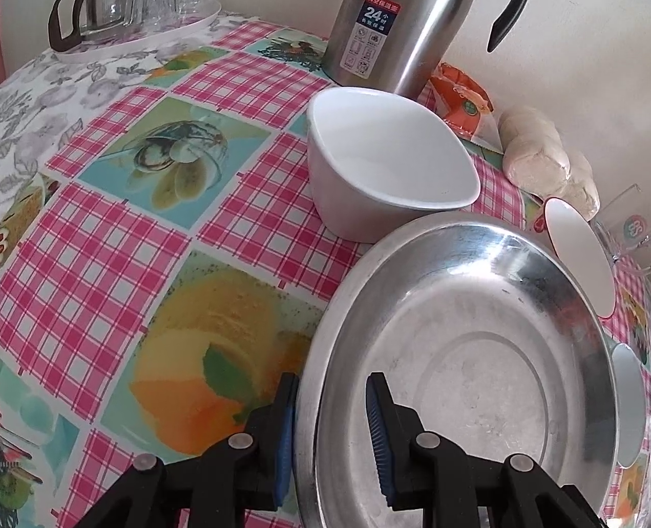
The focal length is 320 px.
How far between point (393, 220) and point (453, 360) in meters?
0.083

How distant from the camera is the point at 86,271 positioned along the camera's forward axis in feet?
0.498

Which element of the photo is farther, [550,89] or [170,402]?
[550,89]

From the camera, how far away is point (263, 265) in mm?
185

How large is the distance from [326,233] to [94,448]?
19.4cm

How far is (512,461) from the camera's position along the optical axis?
6.0 centimetres

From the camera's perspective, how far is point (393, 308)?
15.7cm

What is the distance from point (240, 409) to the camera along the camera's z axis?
143 mm

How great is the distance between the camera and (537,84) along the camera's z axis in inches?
13.38

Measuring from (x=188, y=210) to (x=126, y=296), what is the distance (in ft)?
0.223

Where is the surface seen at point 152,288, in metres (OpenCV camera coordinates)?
(-0.098, 0.012, 0.160)

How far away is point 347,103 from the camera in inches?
7.93

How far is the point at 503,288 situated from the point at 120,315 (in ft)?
0.763

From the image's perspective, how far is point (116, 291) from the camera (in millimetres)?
152

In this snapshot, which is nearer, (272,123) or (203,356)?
(203,356)

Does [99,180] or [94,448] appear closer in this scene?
[94,448]

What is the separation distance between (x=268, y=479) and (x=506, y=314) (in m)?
0.175

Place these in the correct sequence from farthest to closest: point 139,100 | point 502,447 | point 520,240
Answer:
point 139,100 → point 520,240 → point 502,447

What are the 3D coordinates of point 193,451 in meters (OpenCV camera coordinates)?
(-0.067, 0.091, 0.126)

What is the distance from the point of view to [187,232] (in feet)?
0.597

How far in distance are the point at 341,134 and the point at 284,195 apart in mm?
65

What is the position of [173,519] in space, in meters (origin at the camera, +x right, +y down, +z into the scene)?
(-0.041, 0.065, 0.054)

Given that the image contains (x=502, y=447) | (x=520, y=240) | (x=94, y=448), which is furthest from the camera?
(x=520, y=240)
